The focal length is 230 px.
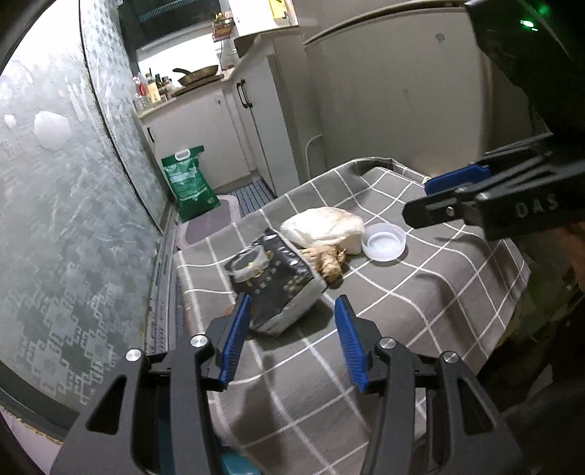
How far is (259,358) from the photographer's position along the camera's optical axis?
0.130 metres

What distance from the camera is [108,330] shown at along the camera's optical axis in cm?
38.6

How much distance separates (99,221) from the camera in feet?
1.640

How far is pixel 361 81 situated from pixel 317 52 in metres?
0.151

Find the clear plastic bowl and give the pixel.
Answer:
(384, 241)

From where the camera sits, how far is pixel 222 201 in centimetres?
137.2

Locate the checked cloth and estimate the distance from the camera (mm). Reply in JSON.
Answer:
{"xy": [421, 289], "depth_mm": 129}

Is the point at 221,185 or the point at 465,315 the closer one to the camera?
the point at 465,315

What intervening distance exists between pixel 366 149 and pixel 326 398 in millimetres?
376

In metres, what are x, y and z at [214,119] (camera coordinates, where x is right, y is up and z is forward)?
(-0.454, 0.735, 1.143)

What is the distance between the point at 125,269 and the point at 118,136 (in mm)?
716

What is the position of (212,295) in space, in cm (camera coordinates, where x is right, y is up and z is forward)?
(-6.2, -4.2, 16.9)

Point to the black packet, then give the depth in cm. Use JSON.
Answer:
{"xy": [278, 289], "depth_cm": 14.3}

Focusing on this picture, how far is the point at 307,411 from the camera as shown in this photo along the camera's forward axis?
0.093 metres

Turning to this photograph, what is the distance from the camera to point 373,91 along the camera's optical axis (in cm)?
26.0

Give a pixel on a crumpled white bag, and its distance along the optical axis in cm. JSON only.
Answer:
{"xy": [325, 228], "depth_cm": 19.1}

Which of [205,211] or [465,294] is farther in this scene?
[205,211]

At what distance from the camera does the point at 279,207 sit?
0.237 metres

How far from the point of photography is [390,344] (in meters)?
0.070

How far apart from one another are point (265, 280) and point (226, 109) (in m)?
1.326

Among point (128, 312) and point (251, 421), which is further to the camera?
point (128, 312)
